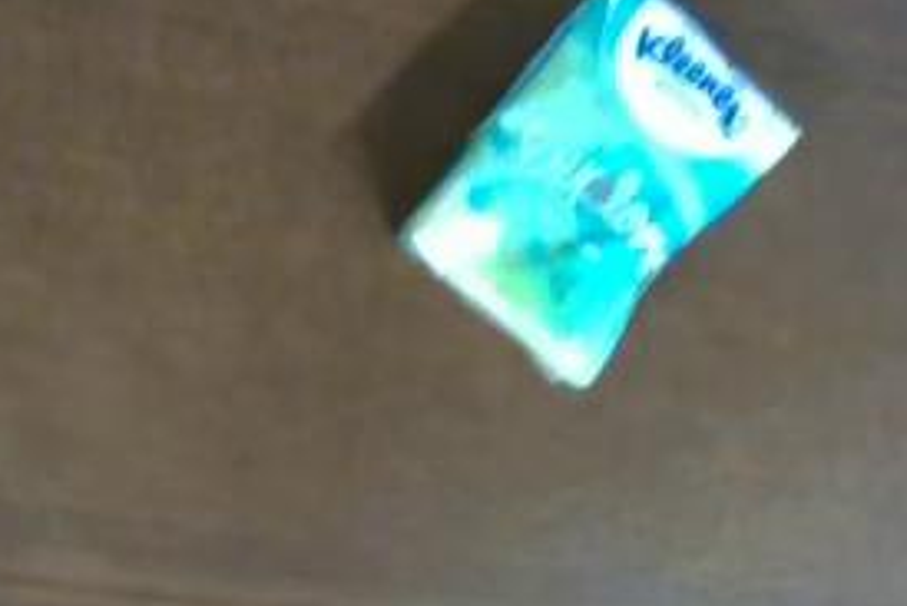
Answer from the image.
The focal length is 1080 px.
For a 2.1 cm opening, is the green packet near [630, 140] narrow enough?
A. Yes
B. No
B
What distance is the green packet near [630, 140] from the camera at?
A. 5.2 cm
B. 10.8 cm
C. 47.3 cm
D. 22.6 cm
D
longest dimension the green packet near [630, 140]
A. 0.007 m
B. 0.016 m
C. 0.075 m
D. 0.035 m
C
